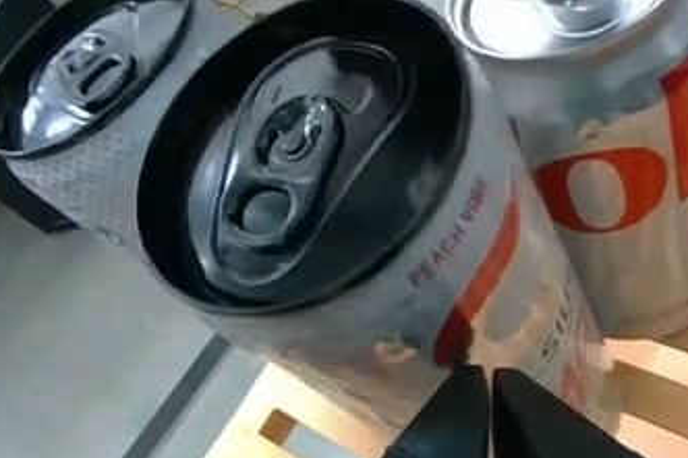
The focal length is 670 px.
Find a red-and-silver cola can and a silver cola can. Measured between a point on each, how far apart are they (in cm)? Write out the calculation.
Red-and-silver cola can: pixel (589, 11), depth ≈ 13.7 cm
Silver cola can: pixel (349, 237), depth ≈ 9.7 cm
Offset in the image plane ≈ 6.6 cm
Depth offset = 13.7 - 9.7 = 4.0 cm
Total distance = sqrt(offset in the image plane^2 + depth offset^2) = sqrt(6.6^2 + 4.0^2) = 7.7 cm
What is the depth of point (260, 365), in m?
1.61
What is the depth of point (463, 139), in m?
0.10
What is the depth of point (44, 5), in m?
2.13
